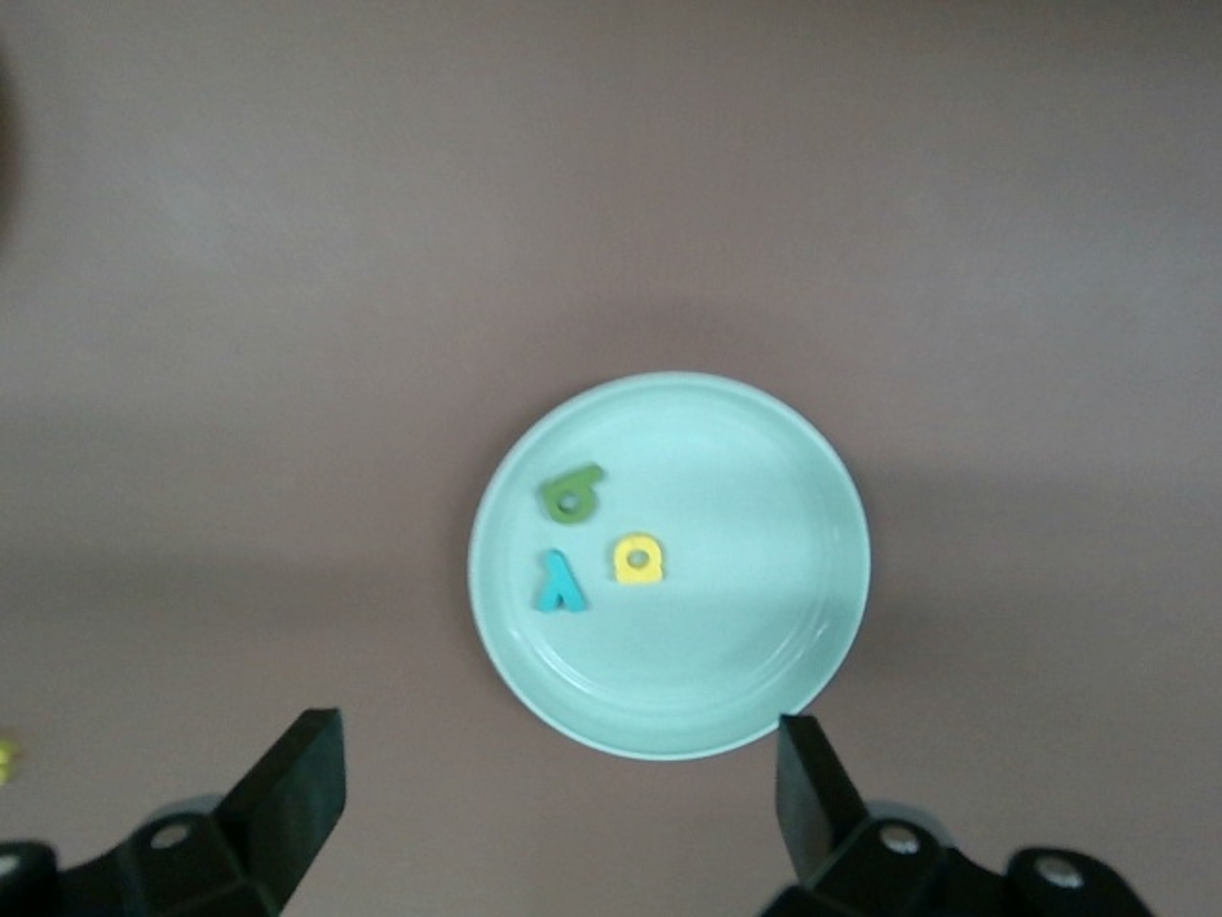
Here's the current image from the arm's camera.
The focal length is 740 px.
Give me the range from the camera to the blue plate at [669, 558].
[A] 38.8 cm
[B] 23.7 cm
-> [A] 38.8 cm
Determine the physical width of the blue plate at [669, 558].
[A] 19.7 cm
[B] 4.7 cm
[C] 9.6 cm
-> [A] 19.7 cm
